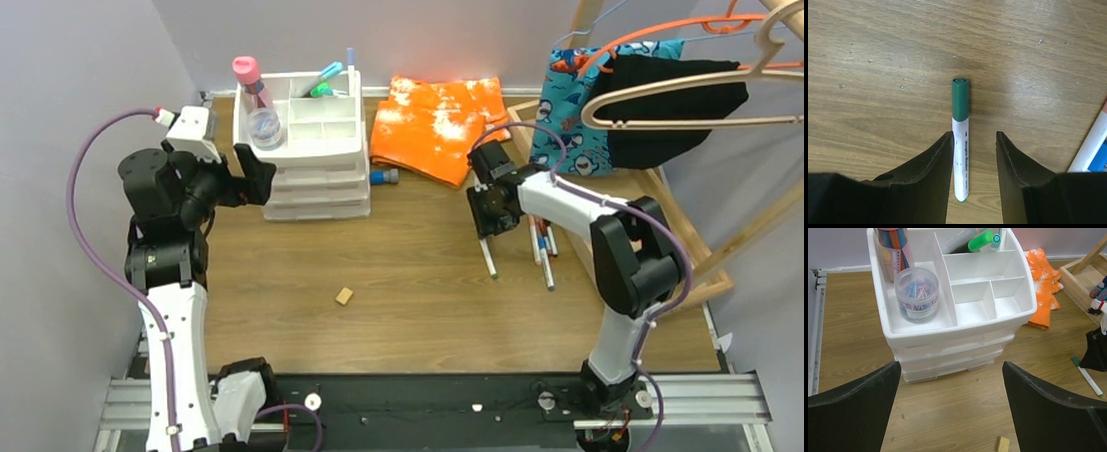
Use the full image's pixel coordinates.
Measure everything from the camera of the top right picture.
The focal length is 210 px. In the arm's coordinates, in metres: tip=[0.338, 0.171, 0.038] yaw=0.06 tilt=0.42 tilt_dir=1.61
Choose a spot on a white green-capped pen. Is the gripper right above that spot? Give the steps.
White green-capped pen: pixel (960, 134)
Where the gripper would land: (975, 119)
Gap right in the image ~ -0.012 m
Gap up in the image ~ -0.008 m
Image right, in the arm's axes = (cos(yaw), sin(yaw)) = (cos(0.06), sin(0.06)) = (0.998, 0.060)
Image up, in the arm's axes = (-sin(yaw), cos(yaw)) = (-0.060, 0.998)
Move = gap right * image right + gap up * image up = -0.012 * (0.998, 0.060) + (-0.008) * (-0.060, 0.998) = (-0.011, -0.009) m
Target = tip + move = (0.338, 0.171) + (-0.011, -0.009) = (0.327, 0.162) m
Length of the move = sqrt((-0.011)**2 + (-0.009)**2) = 0.014 m
Lined up (within 0.02 m)? 0.014 < 0.02, so yes
